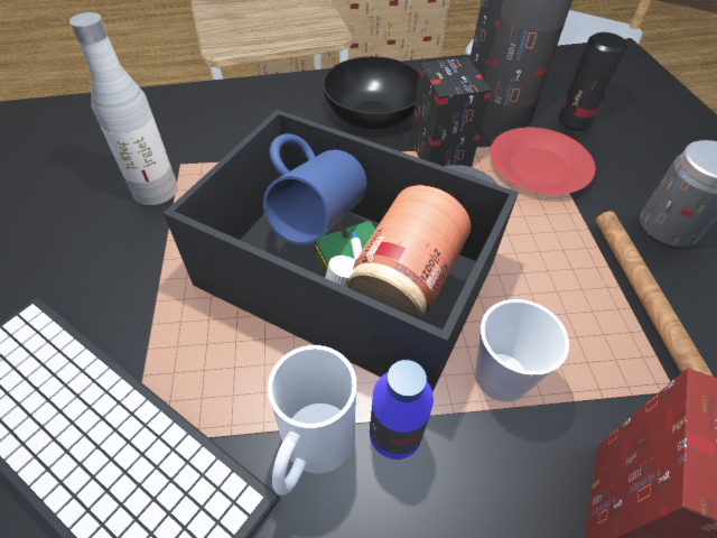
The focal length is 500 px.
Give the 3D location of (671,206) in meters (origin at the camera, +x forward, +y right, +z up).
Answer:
(0.596, 0.376, 0.075)

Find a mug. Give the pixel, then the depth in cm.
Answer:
(300, 202), 56.2 cm

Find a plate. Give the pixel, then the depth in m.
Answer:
(542, 160), 0.726 m

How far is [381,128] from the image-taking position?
751 mm

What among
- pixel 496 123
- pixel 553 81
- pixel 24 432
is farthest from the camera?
pixel 553 81

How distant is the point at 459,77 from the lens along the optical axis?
0.635m

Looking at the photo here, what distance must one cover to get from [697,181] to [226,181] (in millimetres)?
530

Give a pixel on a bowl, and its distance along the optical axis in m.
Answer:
[372,91], 0.824 m

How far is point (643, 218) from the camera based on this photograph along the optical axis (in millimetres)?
644

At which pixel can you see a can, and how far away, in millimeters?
(592,80), 714 millimeters

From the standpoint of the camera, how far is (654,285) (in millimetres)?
563

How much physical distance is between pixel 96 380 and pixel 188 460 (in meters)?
0.130

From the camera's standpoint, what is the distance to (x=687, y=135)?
779mm

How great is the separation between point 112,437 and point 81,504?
5.8cm

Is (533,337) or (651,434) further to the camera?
(533,337)

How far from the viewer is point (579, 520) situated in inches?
17.05

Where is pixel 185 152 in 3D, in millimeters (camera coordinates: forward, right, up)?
(734, -256, 172)

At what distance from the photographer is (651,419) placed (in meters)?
0.377

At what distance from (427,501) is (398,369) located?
14.2cm

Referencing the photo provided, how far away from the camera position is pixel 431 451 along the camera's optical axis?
0.468m

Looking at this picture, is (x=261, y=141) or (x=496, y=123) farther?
(x=496, y=123)
